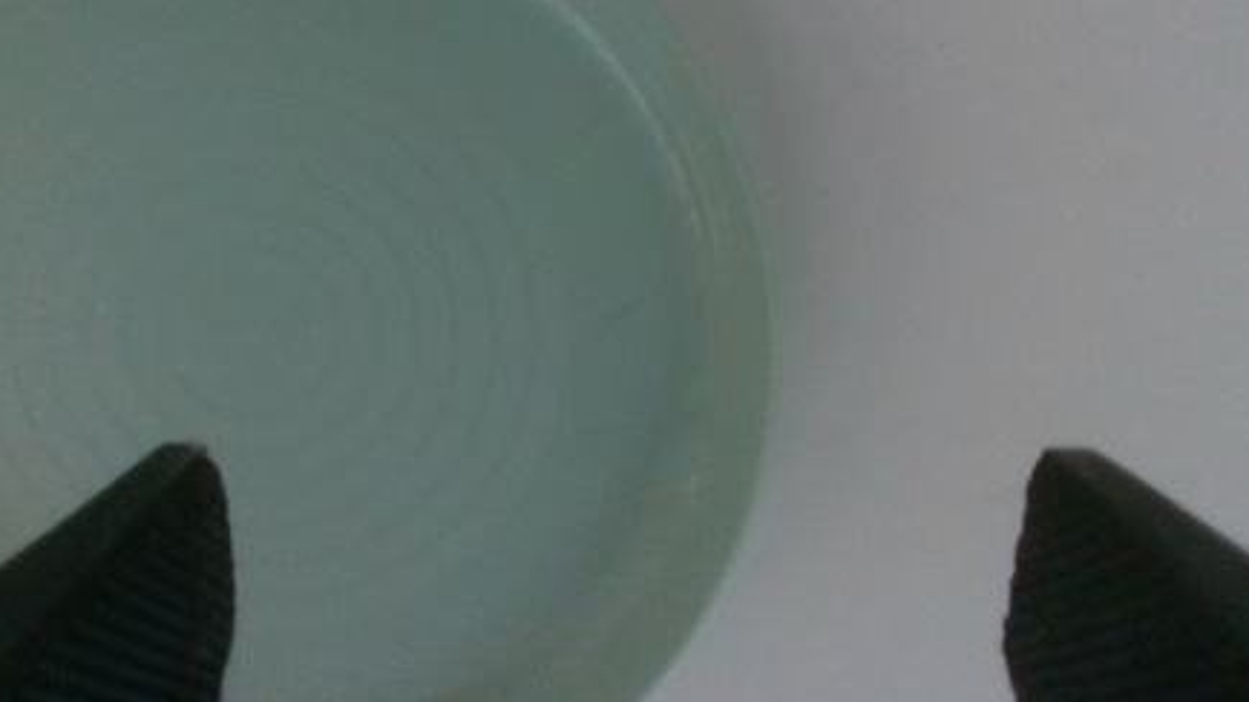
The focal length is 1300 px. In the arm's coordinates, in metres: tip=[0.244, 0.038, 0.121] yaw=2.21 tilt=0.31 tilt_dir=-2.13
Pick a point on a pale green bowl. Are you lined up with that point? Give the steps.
Pale green bowl: pixel (223, 251)
Where the gripper would land: (664, 325)
Offset right in the picture ≈ -0.078 m
Offset up in the picture ≈ 0.012 m
Picture right, in the arm's axes = (cos(yaw), sin(yaw)) = (cos(2.21), sin(2.21)) = (-0.597, 0.803)
Picture up, in the arm's axes = (-sin(yaw), cos(yaw)) = (-0.803, -0.597)
Move = offset right * picture right + offset up * picture up = -0.078 * (-0.597, 0.803) + 0.012 * (-0.803, -0.597) = (0.037, -0.070) m
Goal = tip + move = (0.244, 0.038) + (0.037, -0.070) = (0.281, -0.032) m
Distance to move = sqrt(0.037^2 + (-0.070)^2) = 0.079 m
Lined up (within 0.02 m)? 0.079 >= 0.02, so no
